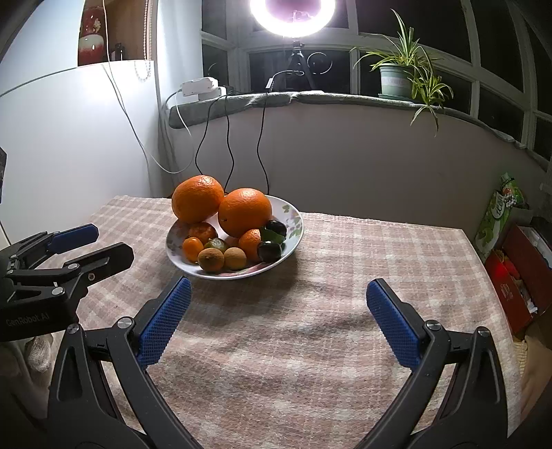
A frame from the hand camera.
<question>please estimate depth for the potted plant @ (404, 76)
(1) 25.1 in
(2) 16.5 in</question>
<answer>(2)</answer>
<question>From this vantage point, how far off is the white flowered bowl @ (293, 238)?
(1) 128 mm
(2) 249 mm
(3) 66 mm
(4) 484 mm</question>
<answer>(2)</answer>
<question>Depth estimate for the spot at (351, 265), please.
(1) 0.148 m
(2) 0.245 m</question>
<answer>(2)</answer>
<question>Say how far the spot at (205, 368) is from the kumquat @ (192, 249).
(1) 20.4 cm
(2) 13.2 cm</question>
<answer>(2)</answer>
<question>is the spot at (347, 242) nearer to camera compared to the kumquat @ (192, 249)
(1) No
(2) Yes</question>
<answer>(1)</answer>
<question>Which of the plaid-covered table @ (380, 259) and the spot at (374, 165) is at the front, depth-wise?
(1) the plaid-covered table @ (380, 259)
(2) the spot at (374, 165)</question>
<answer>(1)</answer>
